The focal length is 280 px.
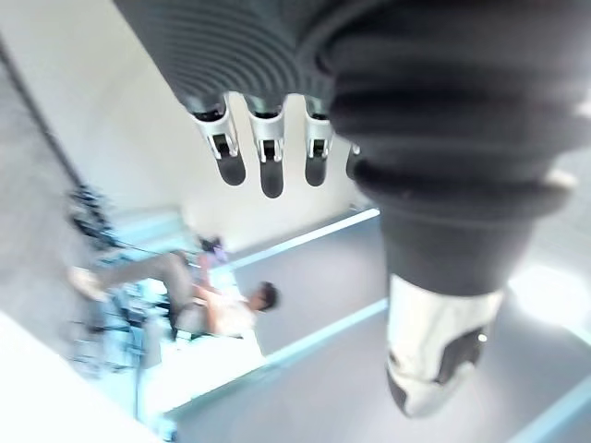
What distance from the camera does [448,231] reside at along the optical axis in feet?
0.210

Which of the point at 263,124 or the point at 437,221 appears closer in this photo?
the point at 437,221

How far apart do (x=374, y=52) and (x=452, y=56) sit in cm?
1.2

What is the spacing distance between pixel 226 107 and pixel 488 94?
0.335 ft

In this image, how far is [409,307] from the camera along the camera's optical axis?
0.082 meters

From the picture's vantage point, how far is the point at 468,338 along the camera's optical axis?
0.300ft

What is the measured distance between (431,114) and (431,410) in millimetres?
146

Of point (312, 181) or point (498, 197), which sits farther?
point (312, 181)

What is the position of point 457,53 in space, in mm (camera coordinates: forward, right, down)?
(41, 23, -26)

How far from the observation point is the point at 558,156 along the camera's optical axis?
0.169 feet

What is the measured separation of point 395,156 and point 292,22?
31 mm

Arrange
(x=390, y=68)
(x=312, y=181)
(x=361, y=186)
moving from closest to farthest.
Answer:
(x=390, y=68) → (x=361, y=186) → (x=312, y=181)

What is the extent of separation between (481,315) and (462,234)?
0.029m

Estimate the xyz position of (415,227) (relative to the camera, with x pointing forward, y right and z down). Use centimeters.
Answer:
(6.8, 2.7, -0.1)

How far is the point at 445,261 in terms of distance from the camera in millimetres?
70

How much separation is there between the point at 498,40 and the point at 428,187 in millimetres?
26

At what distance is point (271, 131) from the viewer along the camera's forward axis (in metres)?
0.146

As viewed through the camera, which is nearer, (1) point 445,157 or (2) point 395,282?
(1) point 445,157

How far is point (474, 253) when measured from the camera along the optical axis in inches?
2.58

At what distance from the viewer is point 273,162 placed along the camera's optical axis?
170mm

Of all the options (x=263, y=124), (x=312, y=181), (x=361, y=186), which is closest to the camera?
(x=361, y=186)

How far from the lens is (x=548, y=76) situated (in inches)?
1.62

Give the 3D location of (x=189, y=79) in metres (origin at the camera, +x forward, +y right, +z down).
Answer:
(0.070, -0.028, -0.037)
